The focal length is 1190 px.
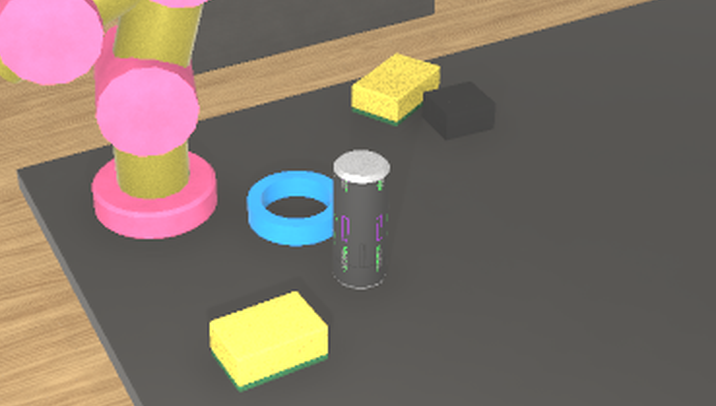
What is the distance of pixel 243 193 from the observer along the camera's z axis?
1.324 metres

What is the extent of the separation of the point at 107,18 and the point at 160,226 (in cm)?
23.4

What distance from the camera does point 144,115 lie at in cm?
117.2

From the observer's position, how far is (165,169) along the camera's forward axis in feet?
4.056

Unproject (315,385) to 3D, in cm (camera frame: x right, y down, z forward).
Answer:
(-3.9, 16.4, 107.9)

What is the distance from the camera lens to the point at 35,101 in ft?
9.395

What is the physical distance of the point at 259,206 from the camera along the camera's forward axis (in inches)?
49.68

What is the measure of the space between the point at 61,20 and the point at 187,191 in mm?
255

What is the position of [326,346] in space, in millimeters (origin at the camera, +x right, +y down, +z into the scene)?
(-29, 131, 1098)

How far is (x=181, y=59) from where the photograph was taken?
3.855ft

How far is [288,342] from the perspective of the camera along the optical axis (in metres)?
1.068

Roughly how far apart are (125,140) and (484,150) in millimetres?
437

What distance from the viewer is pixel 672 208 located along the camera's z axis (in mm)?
1315

